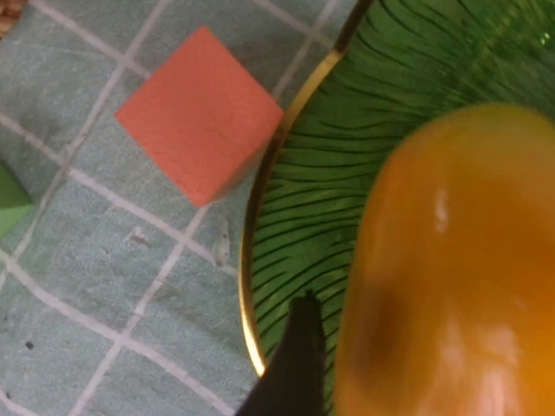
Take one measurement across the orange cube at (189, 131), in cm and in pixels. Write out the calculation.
Physical span ~ 3.6 cm
Opposite edges: (157, 163), (250, 74)
Apparent span = sqrt((250 - 157)**2 + (163 - 74)**2) = 129 px
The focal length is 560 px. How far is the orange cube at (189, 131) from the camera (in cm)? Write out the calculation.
Distance = focal length * physical span / apparent span = 560 * 3.6 / 129 = 15.6 cm
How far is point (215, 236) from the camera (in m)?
0.194
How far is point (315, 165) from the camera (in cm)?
15.9
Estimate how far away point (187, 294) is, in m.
0.196
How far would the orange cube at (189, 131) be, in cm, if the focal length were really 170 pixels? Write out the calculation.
Distance = focal length * physical span / apparent span = 170 * 3.6 / 129 = 4.7 cm
